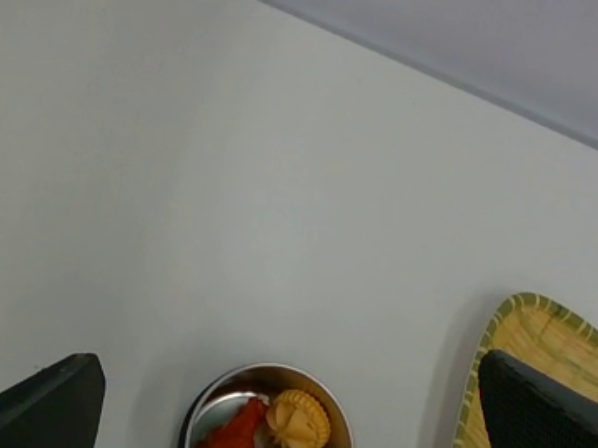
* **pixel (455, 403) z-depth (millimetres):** 548
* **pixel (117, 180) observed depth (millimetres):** 525
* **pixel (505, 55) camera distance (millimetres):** 681
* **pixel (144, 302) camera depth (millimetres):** 490
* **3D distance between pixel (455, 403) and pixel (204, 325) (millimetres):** 226
